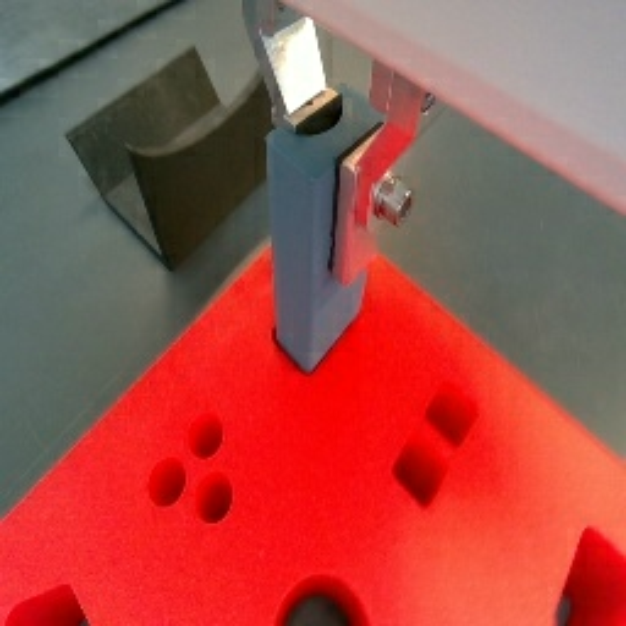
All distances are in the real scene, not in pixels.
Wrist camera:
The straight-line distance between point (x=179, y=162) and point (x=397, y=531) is 7.4 in.
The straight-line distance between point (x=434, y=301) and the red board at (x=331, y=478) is 3.3 in.
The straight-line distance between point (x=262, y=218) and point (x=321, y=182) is 6.8 in.
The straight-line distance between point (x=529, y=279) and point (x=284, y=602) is 8.8 in.
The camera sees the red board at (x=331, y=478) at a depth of 6.1 in.
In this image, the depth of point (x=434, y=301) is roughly 7.5 in.
